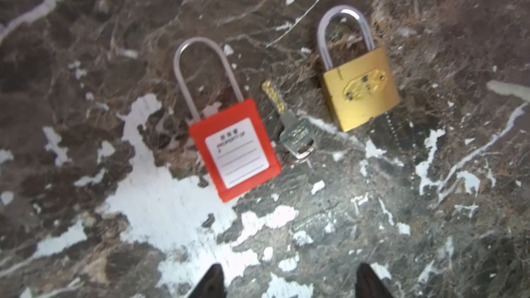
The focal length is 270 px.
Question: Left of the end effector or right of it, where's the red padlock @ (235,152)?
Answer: left

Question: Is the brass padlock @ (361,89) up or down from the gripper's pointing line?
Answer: up

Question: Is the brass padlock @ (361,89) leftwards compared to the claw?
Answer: no

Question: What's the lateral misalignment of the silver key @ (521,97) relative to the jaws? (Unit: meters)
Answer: right: 0.206 meters

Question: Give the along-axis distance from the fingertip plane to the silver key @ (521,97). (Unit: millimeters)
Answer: 156 millimeters

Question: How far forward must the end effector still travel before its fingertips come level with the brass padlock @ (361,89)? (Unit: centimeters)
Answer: 10.2 centimeters

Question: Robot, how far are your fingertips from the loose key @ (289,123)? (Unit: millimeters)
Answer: 98 millimeters

